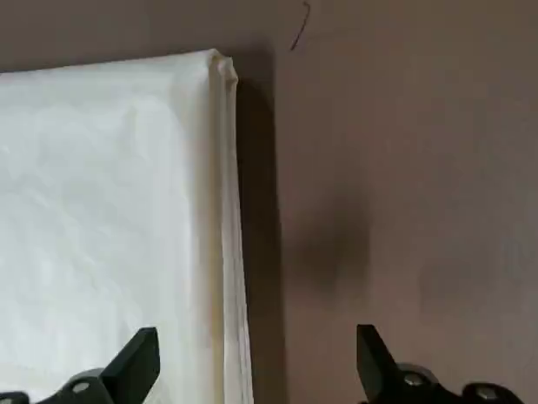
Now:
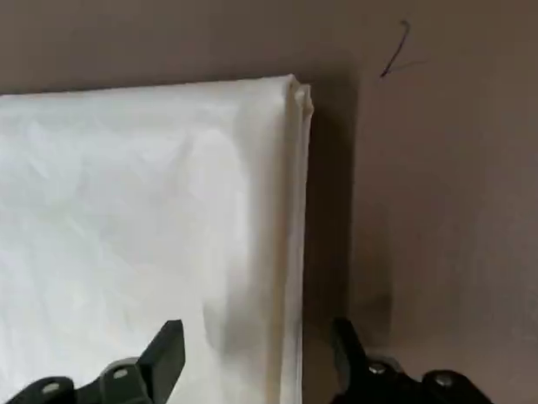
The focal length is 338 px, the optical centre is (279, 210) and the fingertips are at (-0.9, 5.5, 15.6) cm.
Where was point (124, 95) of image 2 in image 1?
[74, 71]
